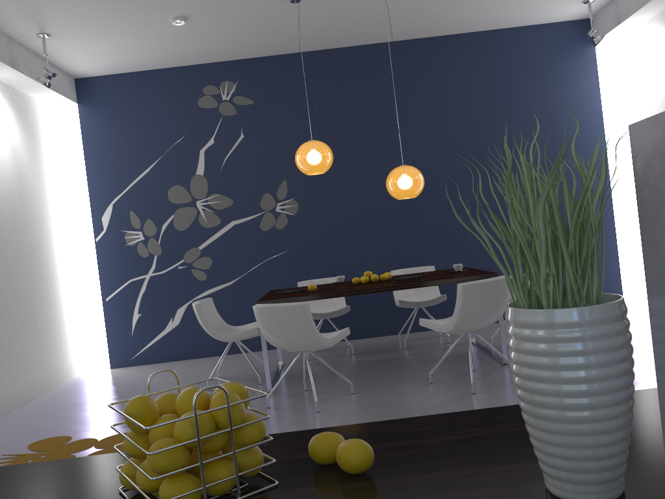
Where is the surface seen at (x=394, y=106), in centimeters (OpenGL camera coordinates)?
(74, 172, -690)

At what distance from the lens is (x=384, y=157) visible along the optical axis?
6.91 metres

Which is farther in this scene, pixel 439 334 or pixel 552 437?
pixel 439 334

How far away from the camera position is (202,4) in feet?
17.3

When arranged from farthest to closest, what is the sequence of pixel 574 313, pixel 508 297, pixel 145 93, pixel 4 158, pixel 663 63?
pixel 145 93 > pixel 663 63 > pixel 4 158 > pixel 508 297 > pixel 574 313

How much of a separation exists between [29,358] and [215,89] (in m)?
3.59

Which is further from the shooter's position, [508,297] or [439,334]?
[439,334]

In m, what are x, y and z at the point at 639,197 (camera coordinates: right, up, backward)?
(0.34, 0.06, -0.63)

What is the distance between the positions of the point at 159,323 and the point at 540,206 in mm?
6732

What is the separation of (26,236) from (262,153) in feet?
8.88

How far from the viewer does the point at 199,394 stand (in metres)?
0.88

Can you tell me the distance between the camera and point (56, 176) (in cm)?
678

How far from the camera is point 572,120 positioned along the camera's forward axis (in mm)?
6914

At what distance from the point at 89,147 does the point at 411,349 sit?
4451 millimetres

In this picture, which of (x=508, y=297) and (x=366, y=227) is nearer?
(x=508, y=297)

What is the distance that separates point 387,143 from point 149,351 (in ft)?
12.5

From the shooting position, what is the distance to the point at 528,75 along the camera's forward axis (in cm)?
691

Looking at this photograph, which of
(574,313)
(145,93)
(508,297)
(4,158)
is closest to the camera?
(574,313)

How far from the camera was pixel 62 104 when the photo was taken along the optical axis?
685cm

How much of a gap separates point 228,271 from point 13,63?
3.06m

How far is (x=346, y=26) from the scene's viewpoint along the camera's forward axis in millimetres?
6244

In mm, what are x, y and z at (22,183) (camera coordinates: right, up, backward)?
(-3221, 685, -5982)

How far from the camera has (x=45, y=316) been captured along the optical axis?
6.14 metres
